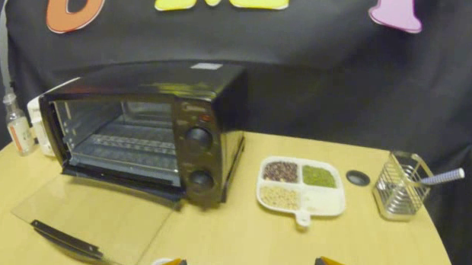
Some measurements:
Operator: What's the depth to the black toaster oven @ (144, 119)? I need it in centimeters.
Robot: 55.5 cm, roughly.
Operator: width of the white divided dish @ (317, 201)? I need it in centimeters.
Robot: The white divided dish @ (317, 201): about 16.0 cm.
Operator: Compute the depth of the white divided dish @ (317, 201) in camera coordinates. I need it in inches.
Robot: Looks like 16.0 in.
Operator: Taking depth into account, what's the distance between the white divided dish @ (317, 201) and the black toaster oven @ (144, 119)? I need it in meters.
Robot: 0.456 m or so.
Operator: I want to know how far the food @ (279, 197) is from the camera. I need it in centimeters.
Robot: It's 40.9 cm away.
